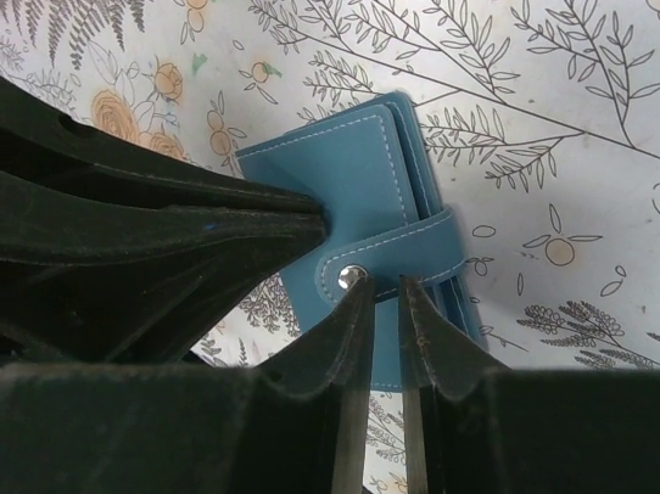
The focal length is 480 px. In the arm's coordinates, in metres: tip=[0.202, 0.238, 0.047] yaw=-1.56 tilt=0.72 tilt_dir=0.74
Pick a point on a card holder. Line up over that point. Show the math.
Card holder: at (358, 161)
Going straight down, the gripper lands at: (398, 277)
Error right in the picture: about -0.021 m
Error up in the picture: about 0.034 m
Picture right, in the arm's axes = (cos(yaw), sin(yaw)) = (cos(-1.56), sin(-1.56)) = (0.011, -1.000)
Picture up, in the arm's axes = (-sin(yaw), cos(yaw)) = (1.000, 0.011)
Move = error right * picture right + error up * picture up = -0.021 * (0.011, -1.000) + 0.034 * (1.000, 0.011) = (0.034, 0.021) m
Target = tip + move = (0.202, 0.238) + (0.034, 0.021) = (0.236, 0.259) m
Length of the move = sqrt(0.034^2 + 0.021^2) = 0.040 m
Lined up before moving (within 0.02 m)? 0.040 >= 0.02, so no
